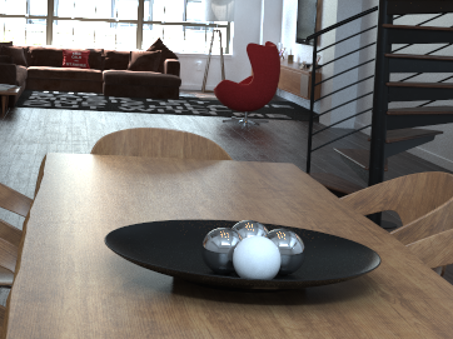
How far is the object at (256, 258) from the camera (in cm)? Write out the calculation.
Endpoints: (232, 257), (280, 257)
Physical size ≈ 10.1 cm
Apparent size = 280 - 232 = 48 px
Focal length ≈ 1110 px
Distance = focal length * physical size / apparent size = 1110 * 10.1 / 48 = 233.6 cm
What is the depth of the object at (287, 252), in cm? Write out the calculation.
Endpoints: (279, 227), (294, 271)
Physical size ≈ 10.1 cm
Apparent size = sqrt((294 - 279)^2 + (271 - 227)^2) = 46 px
Distance = focal length * physical size / apparent size = 1110 * 10.1 / 46 = 243.7 cm
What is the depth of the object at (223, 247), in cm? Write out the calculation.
Endpoints: (222, 226), (222, 273)
Physical size ≈ 10.2 cm
Apparent size = 273 - 226 = 47 px
Distance = focal length * physical size / apparent size = 1110 * 10.2 / 47 = 240.9 cm
